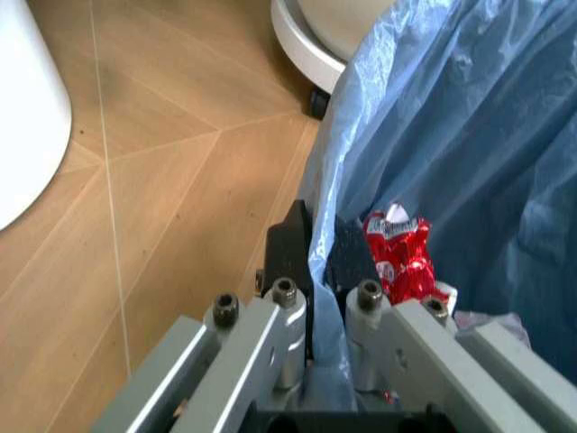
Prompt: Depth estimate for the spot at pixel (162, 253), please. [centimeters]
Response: 44.7 centimeters.

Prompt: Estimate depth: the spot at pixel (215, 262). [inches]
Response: 18.0 inches.

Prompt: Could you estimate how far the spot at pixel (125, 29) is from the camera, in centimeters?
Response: 60.6 centimeters.

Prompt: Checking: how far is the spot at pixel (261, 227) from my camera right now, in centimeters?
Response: 49.0 centimeters.

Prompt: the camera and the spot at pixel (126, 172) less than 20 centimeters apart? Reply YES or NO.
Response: NO.

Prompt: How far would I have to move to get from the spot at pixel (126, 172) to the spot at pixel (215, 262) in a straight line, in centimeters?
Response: 19.4 centimeters.

